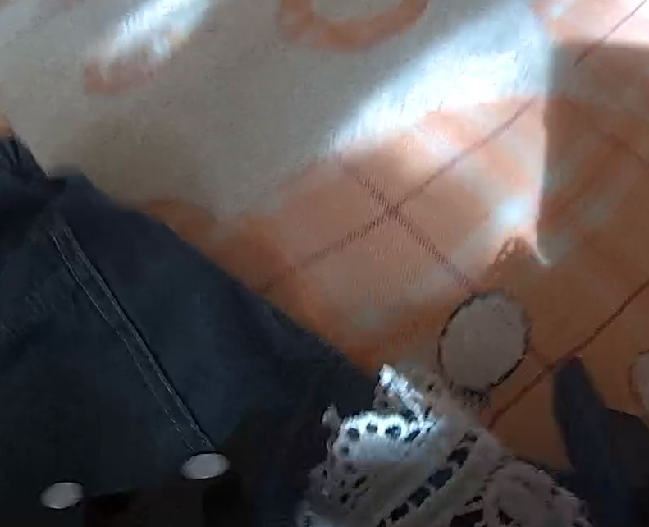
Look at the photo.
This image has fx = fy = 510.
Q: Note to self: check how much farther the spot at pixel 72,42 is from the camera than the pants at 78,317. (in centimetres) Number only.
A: 13.3
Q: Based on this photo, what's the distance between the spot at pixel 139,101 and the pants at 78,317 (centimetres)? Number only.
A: 12.3
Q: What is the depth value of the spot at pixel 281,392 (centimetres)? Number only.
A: 13.6
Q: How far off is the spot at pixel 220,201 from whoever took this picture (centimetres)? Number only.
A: 18.7
